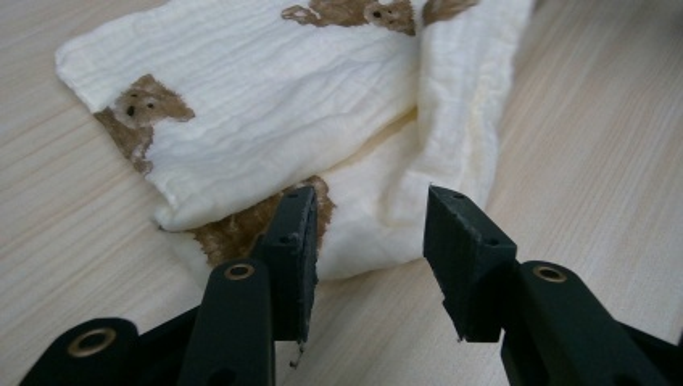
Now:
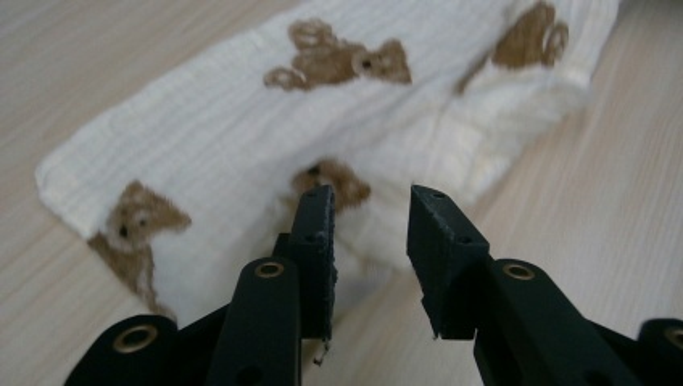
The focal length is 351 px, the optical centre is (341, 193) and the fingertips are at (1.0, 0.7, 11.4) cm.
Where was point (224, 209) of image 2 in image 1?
[227, 110]
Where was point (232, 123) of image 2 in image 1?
[247, 42]
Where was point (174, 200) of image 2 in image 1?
[183, 96]
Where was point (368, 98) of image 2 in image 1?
[374, 42]
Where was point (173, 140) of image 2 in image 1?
[190, 48]
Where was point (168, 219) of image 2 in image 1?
[174, 109]
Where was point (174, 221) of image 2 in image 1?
[179, 112]
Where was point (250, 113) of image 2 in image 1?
[265, 37]
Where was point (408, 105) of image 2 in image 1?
[411, 53]
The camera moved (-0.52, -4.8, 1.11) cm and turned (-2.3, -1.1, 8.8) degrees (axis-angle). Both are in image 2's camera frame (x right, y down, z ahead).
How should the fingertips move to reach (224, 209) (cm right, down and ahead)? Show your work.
Match in image 1: (227, 110)
Lens distortion: small
With the camera's turn undone = (227, 110) rotated by (2.3, 1.1, -8.8) degrees = (221, 114)
Shift in y = 114 - 209 = -95 px
Pixels from centre = 114 - 193 = -79 px
Depth = (focal length * move down - pixels from centre * move ahead) / shift = (351 * (-4.8) - (-79) * 1.11) / (-95) = (-1684.8 - (-87.69)) / (-95) = -1597.11 / (-95) = 16.8 cm
Right of the camera = (x - centre x) * depth / focal length = (224 - 341) * 16.8 / 351 = -5.6 cm
Down from the camera = (y - centre y) * depth / focal length = (209 - 193) * 16.8 / 351 = 0.8 cm
From the fingertips = (right, down, depth) - fingertips = (-5.6, 0.8, 16.8) - (1.0, 0.7, 11.4) = (-6.6, 0.1, 5.4) cm
Between the fingers? no
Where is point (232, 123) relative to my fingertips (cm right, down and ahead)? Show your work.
Match in image 1: (247, 42)
Lens distortion: small
With the camera's turn undone = (247, 42) rotated by (2.3, 1.1, -8.8) degrees = (229, 42)
Shift in y = 42 - 123 = -81 px
Pixels from centre = 42 - 193 = -151 px
Depth = (focal length * move down - pixels from centre * move ahead) / shift = (351 * (-4.8) - (-151) * 1.11) / (-81) = (-1684.8 - (-167.61)) / (-81) = -1517.19 / (-81) = 18.7 cm
Right of the camera = (x - centre x) * depth / focal length = (232 - 341) * 18.7 / 351 = -5.8 cm
Down from the camera = (y - centre y) * depth / focal length = (123 - 193) * 18.7 / 351 = -3.7 cm
From the fingertips = (right, down, depth) - fingertips = (-5.8, -3.7, 18.7) - (1.0, 0.7, 11.4) = (-6.8, -4.4, 7.3) cm
Between the fingers? no
